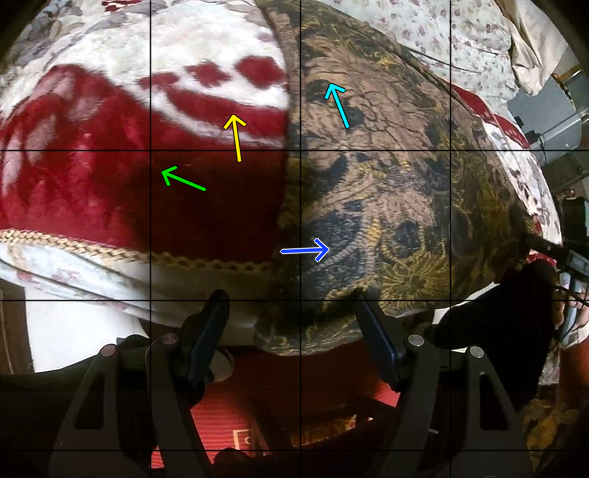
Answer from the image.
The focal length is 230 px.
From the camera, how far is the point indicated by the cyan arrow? 12.9cm
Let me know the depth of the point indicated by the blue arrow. 11.6cm
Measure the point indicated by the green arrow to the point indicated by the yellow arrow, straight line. 4.7cm
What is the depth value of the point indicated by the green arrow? 9.7cm
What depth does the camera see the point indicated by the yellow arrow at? 10.7cm
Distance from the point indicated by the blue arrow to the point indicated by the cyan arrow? 11.4cm
